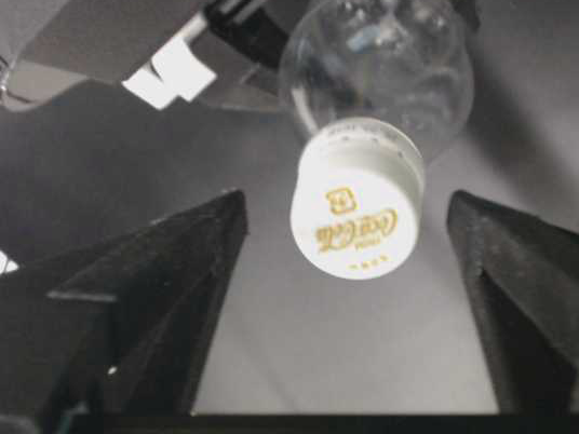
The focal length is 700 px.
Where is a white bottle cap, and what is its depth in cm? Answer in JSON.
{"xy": [361, 170], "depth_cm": 16.2}
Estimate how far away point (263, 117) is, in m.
0.37
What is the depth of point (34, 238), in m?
0.43
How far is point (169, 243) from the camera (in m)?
0.11
